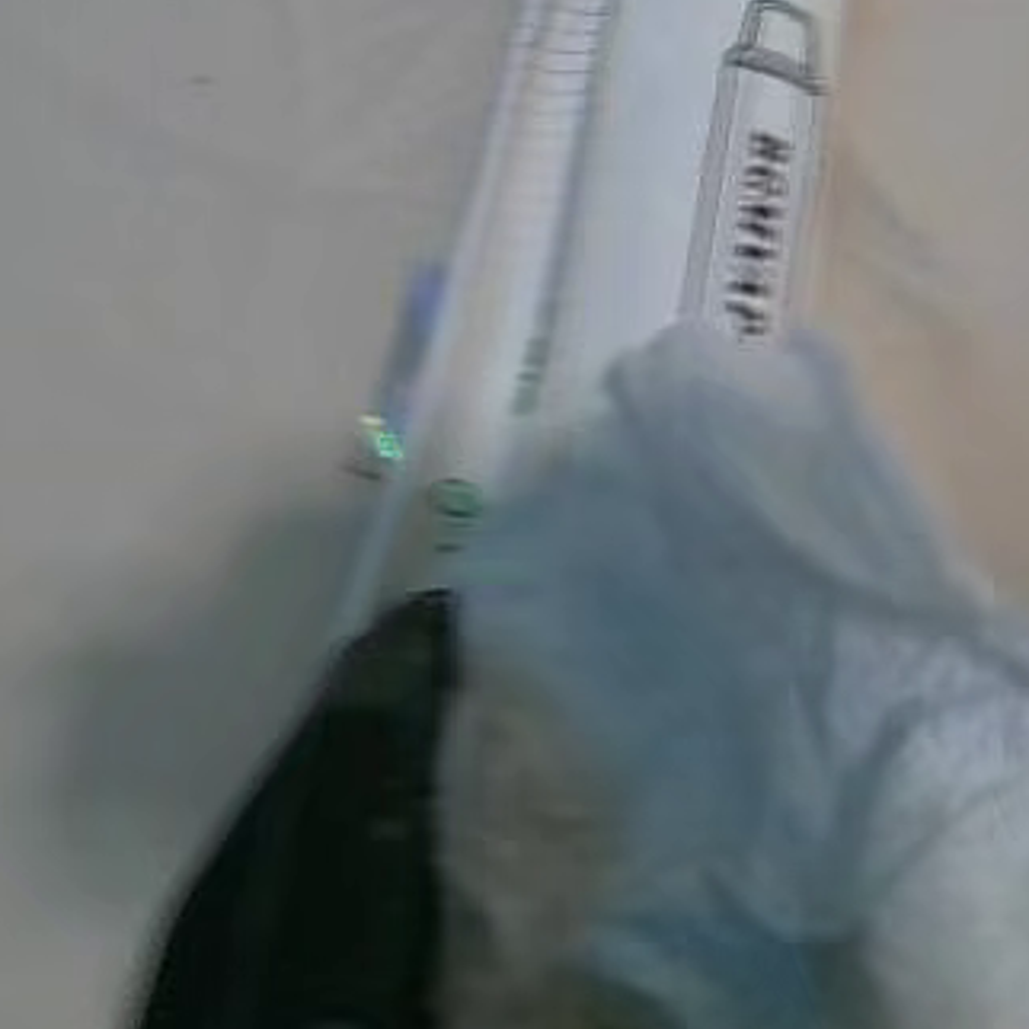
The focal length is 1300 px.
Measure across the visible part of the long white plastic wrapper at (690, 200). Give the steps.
Real size ~ 3.5 cm
Opposite edges: (491, 134), (806, 239)
Apparent size = sqrt((806 - 491)**2 + (239 - 134)**2) = 332 px
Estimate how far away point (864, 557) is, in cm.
7.8
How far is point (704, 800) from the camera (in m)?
0.074
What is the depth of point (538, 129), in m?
0.132
